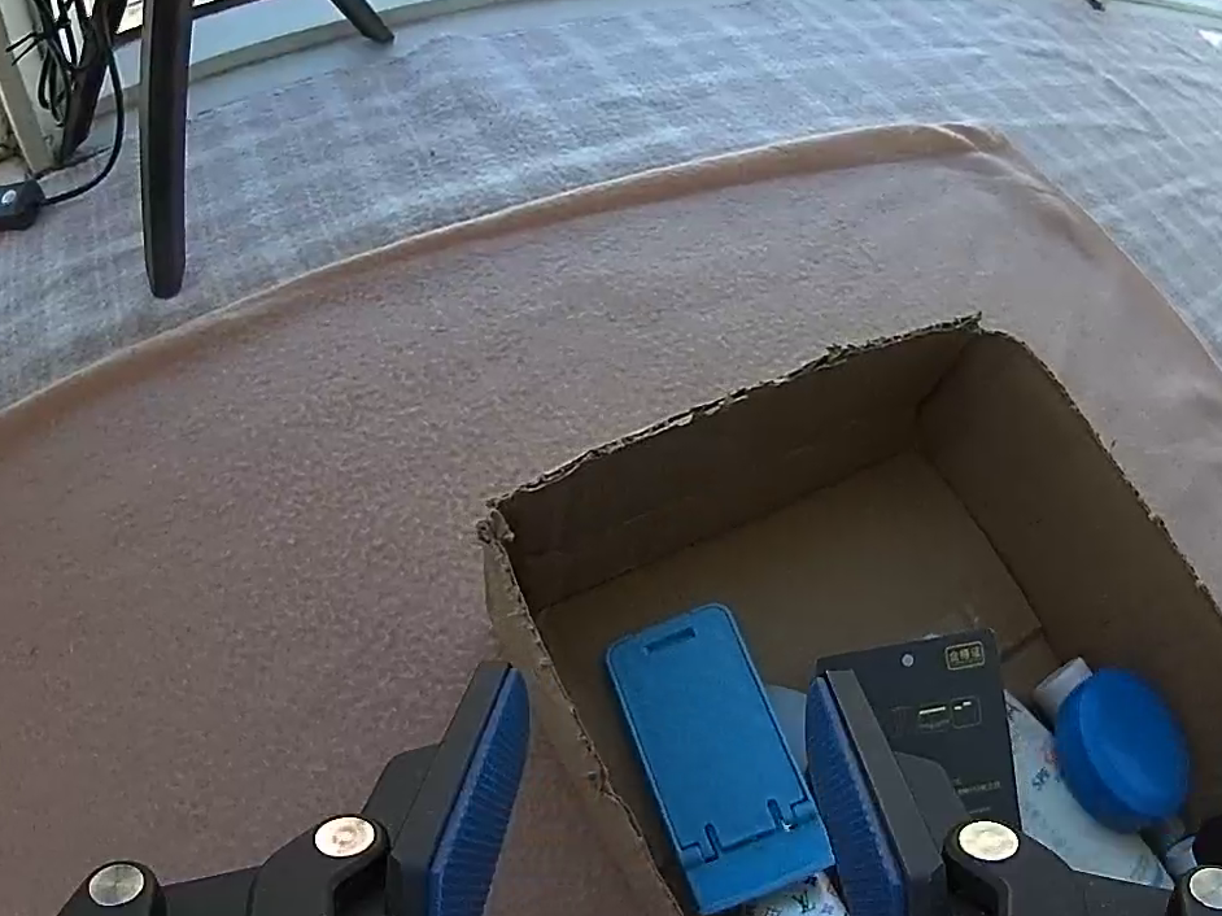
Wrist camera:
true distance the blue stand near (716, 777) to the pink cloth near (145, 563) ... 0.189 meters.
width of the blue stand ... 0.037 meters.
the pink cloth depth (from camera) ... 0.218 meters.
